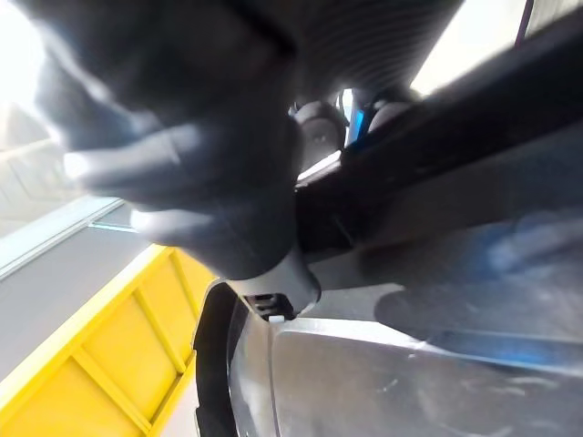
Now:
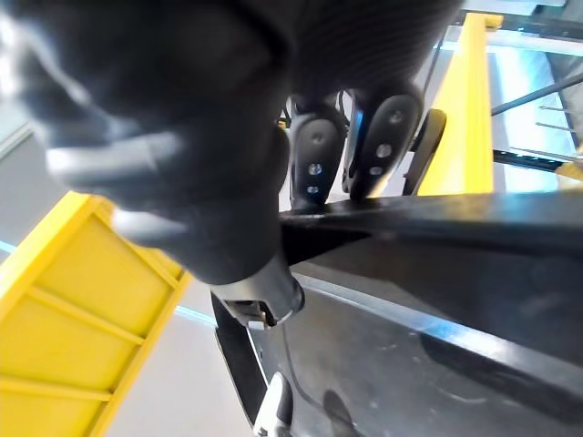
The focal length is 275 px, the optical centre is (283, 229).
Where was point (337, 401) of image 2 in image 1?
out of view
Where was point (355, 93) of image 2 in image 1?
on the gripper
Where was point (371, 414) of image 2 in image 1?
out of view
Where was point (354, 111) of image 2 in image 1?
on the gripper
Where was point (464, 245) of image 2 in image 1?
on the gripper
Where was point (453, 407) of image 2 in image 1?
out of view
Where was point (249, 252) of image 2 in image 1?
on the gripper
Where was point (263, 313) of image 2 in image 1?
on the gripper
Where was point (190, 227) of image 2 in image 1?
on the gripper
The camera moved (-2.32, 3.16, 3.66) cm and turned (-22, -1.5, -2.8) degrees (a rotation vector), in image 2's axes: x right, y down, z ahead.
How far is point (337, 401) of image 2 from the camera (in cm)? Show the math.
Match in image 1: out of view, so can't triangulate
Depth by eye ≈ 14.5 cm
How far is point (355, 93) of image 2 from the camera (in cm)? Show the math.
Match in image 1: it moves with the camera, so can't triangulate
Depth by eye ≈ 8.2 cm
